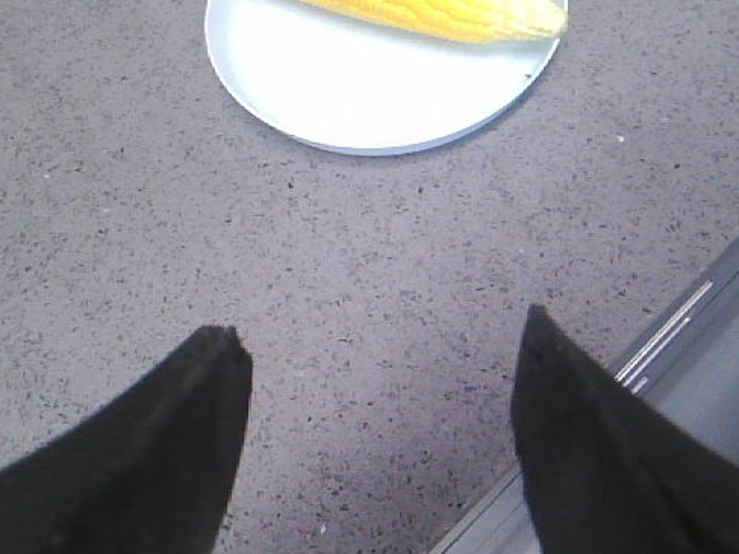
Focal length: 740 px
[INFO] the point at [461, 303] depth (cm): 31.2
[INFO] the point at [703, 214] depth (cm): 31.5
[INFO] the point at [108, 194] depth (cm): 35.8
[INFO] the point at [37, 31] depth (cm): 41.2
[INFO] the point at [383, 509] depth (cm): 28.2
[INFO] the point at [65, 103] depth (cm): 38.6
